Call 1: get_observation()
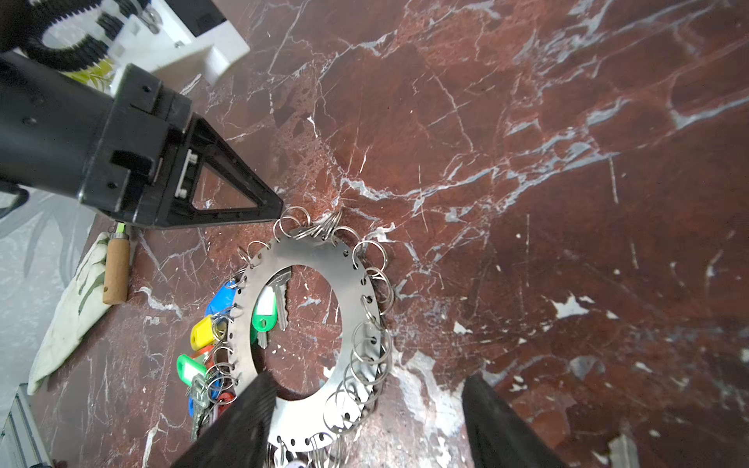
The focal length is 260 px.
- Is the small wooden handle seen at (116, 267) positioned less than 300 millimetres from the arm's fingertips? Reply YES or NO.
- NO
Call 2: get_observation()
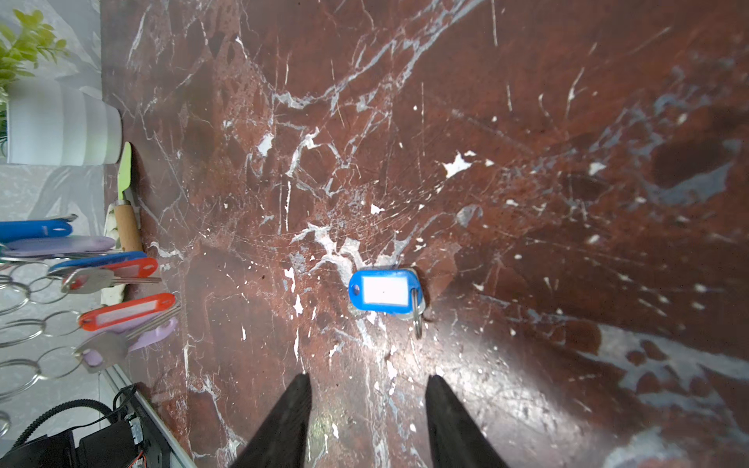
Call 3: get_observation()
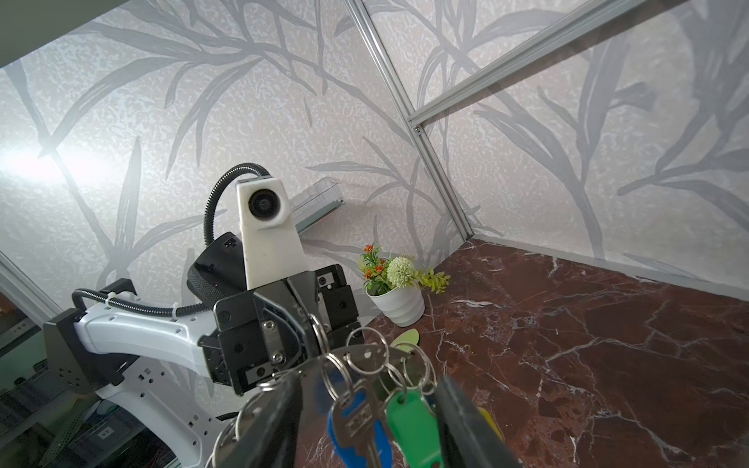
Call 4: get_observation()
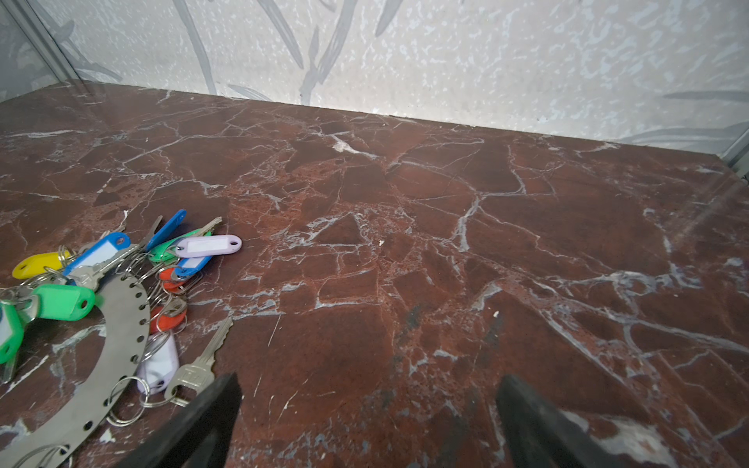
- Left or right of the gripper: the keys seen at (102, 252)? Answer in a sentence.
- I'd say left.
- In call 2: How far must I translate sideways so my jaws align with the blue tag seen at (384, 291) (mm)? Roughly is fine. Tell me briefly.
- Roughly 13 millimetres to the right.
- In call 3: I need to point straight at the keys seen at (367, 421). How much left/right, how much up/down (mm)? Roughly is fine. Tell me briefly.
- Roughly 2 millimetres to the right and 28 millimetres down.
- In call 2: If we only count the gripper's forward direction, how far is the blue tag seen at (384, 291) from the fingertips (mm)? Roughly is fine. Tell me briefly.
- Approx. 58 millimetres.
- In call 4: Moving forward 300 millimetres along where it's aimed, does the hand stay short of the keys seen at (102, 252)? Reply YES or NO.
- NO
